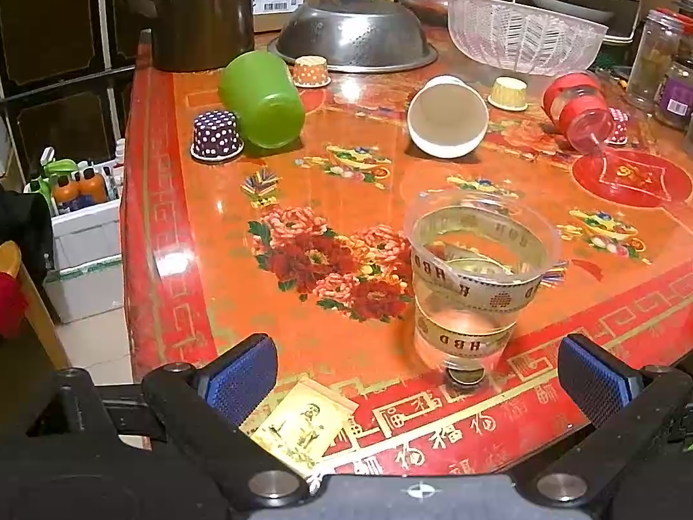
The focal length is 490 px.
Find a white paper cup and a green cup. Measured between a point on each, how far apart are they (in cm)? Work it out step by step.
White paper cup: at (447, 117), depth: about 43.6 cm
Green cup: at (258, 90), depth: about 40.3 cm
Gap across the image: about 16.9 cm
Depth gap = 43.6 - 40.3 = 3.3 cm
Total distance = sqrt(gap across the image^2 + depth gap^2) = sqrt(16.9^2 + 3.3^2) = 17.2 cm
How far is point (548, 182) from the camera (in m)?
0.445
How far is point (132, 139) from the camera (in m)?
0.431
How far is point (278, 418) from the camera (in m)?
0.225
